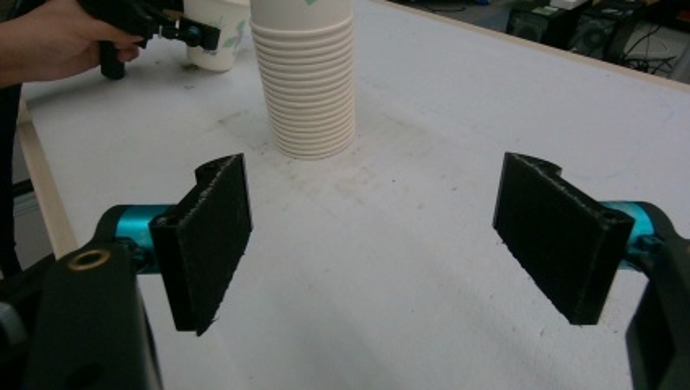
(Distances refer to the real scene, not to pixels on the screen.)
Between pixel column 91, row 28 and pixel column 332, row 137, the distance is 0.26 meters.
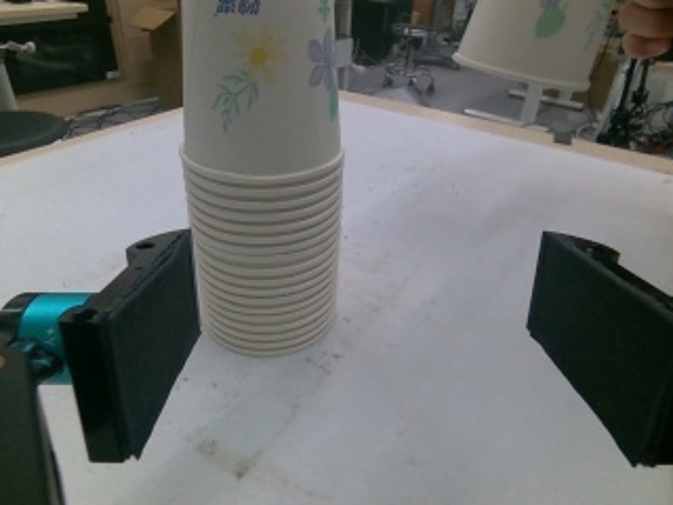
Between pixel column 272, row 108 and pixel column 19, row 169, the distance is 0.34 meters.
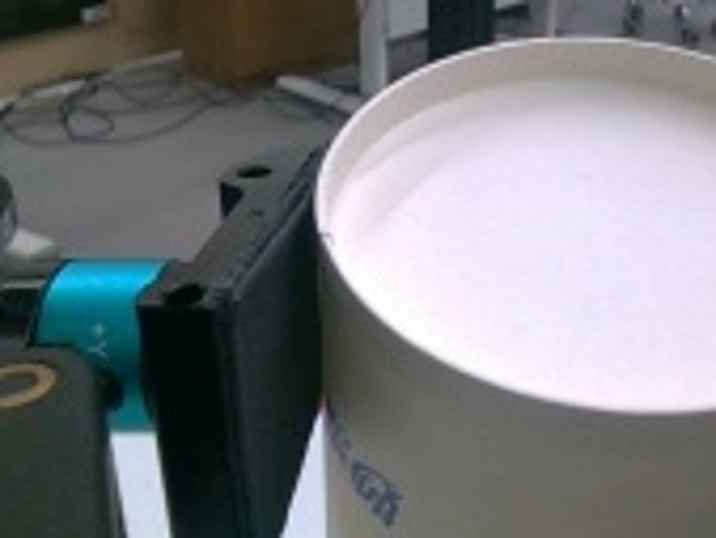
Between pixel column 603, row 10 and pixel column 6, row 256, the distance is 2.20 meters.
